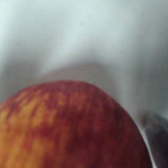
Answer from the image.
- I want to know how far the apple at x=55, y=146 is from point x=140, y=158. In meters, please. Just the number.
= 0.03
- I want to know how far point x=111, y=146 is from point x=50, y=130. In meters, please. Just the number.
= 0.02
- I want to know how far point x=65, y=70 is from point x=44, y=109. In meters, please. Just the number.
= 0.05
